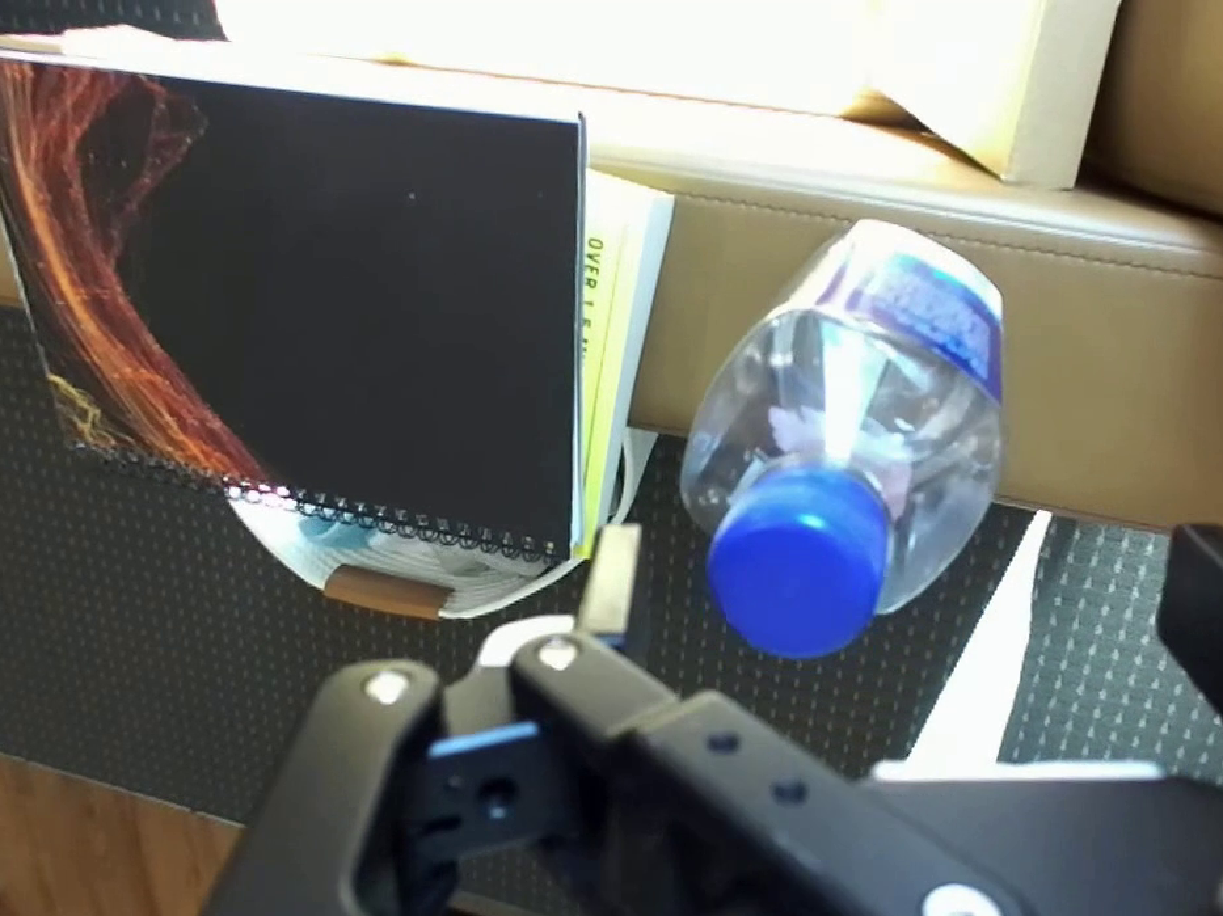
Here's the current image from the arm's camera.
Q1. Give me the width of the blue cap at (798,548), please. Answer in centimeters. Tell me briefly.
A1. In reality, the blue cap at (798,548) is 3.1 cm wide.

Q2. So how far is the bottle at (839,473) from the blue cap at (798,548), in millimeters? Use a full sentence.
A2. Measured in 3D, the distance from the bottle at (839,473) to the blue cap at (798,548) is 24 mm.

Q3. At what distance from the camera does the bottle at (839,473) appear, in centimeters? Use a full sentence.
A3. In camera coordinates, the bottle at (839,473) has a depth of 18.2 cm.

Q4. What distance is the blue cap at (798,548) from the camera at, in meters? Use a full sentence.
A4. The range from the camera to the blue cap at (798,548) is 0.164 m.

